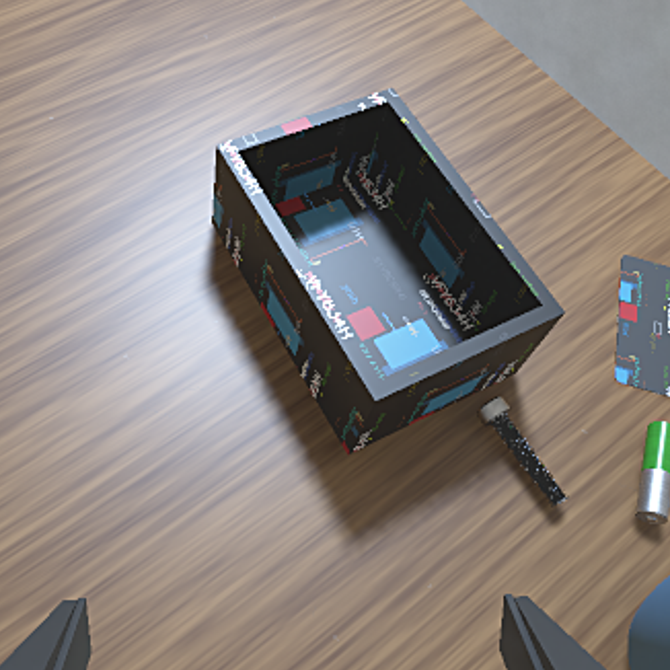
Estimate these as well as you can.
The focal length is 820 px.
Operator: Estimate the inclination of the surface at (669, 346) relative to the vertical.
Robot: 90°
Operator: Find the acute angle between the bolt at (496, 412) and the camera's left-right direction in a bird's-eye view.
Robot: 57°
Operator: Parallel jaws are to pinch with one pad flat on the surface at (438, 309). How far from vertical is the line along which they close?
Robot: 0°
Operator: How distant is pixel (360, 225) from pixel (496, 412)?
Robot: 0.129 metres
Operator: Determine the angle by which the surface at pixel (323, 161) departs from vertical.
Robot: 0°
